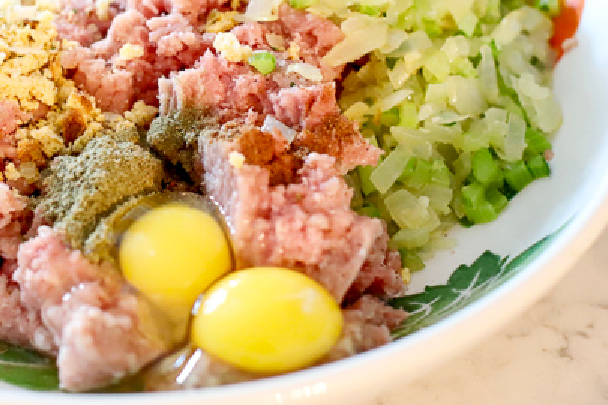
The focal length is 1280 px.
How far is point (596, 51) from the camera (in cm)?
35.9
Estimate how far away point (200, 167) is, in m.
0.34
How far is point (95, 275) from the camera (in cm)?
31.6
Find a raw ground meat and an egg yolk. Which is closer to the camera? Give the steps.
Raw ground meat: pixel (168, 71), depth ≈ 36.4 cm
Egg yolk: pixel (267, 320), depth ≈ 30.3 cm
Compare the depths: 30.3 < 36.4
Closer to the camera: egg yolk
